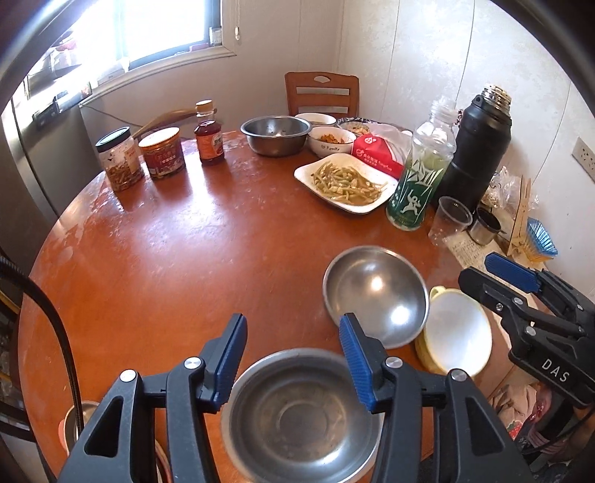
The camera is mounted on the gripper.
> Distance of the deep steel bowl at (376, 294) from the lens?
The camera is 250 mm from the deep steel bowl at (376, 294).
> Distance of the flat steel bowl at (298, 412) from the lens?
The camera is 196 mm from the flat steel bowl at (298, 412).
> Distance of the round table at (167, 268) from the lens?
The camera is 297 mm from the round table at (167, 268).
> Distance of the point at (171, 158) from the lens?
The camera is 420 mm from the point at (171, 158).
